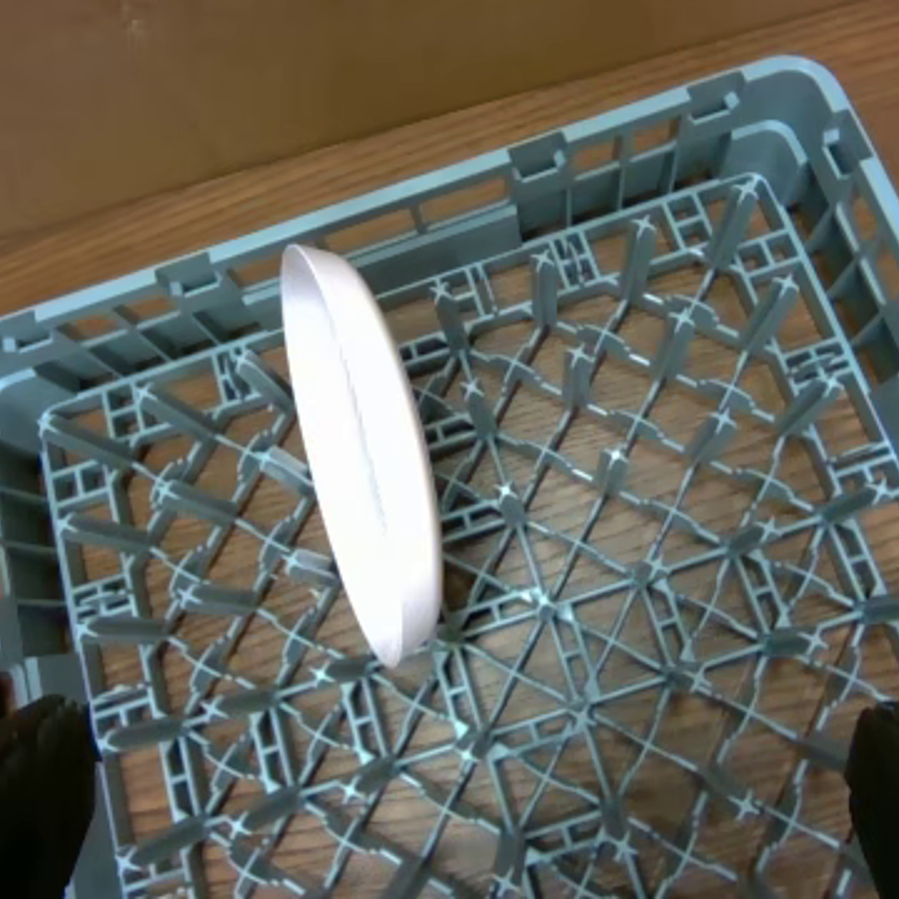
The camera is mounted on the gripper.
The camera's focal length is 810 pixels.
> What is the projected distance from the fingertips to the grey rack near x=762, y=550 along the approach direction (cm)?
roughly 30.4 cm
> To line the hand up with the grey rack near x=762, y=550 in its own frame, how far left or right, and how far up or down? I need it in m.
0.156 m right and 0.162 m down
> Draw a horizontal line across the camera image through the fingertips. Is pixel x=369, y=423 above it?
yes
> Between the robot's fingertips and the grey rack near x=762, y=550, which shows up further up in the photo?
the grey rack near x=762, y=550
